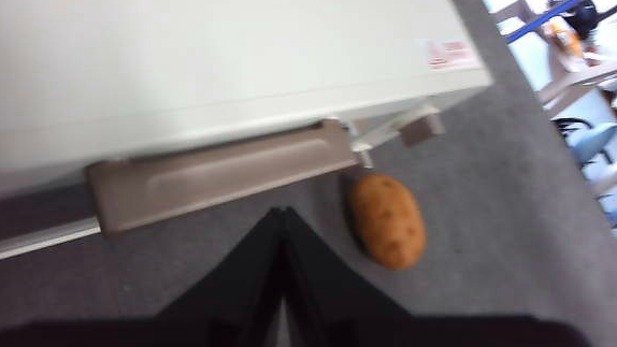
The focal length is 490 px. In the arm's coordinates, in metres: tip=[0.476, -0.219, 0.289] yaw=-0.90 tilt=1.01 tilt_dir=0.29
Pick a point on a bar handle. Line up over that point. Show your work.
Bar handle: pixel (219, 174)
Going straight down, the gripper lands at: (190, 293)
Gap right in the image ≈ 0.012 m
Gap up in the image ≈ 0.052 m
Image right, in the arm's axes = (cos(yaw), sin(yaw)) = (cos(-0.90), sin(-0.90)) = (0.622, -0.783)
Image up, in the arm's axes = (-sin(yaw), cos(yaw)) = (0.783, 0.622)
Move = gap right × image right + gap up × image up = 0.012 × (0.622, -0.783) + 0.052 × (0.783, 0.622) = (0.048, 0.023) m
Goal = tip + move = (0.476, -0.219) + (0.048, 0.023) = (0.524, -0.196) m
Length of the move = √(0.048² + 0.023²) = 0.053 m
Lined up before moving (within 0.02 m)? 0.053 ≥ 0.02, so no
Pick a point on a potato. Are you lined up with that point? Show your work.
Potato: pixel (389, 220)
Going straight down, the gripper lands at: (190, 293)
Gap right in the image ≈ 0.241 m
Gap up in the image ≈ 0.119 m
Image right, in the arm's axes = (cos(yaw), sin(yaw)) = (cos(-0.90), sin(-0.90)) = (0.622, -0.783)
Image up, in the arm's axes = (-sin(yaw), cos(yaw)) = (0.783, 0.622)
Move = gap right × image right + gap up × image up = 0.241 × (0.622, -0.783) + 0.119 × (0.783, 0.622) = (0.243, -0.115) m
Goal = tip + move = (0.476, -0.219) + (0.243, -0.115) = (0.719, -0.334) m
Length of the move = √(0.243² + (-0.115)²) = 0.269 m
Lined up (within 0.02 m)? 0.269 ≥ 0.02, so no
